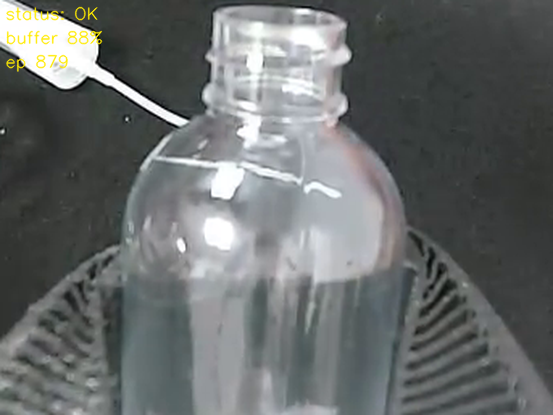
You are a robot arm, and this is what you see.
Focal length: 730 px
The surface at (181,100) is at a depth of 26 centimeters.
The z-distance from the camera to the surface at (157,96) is 26 centimeters.
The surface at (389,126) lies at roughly 25 centimeters from the camera.
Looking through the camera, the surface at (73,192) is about 24 centimeters away.
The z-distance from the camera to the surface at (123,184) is 24 centimeters.
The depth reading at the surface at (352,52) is 26 centimeters.
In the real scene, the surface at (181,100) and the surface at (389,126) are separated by 7 centimeters, point to point.
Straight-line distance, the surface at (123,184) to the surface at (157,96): 3 centimeters.
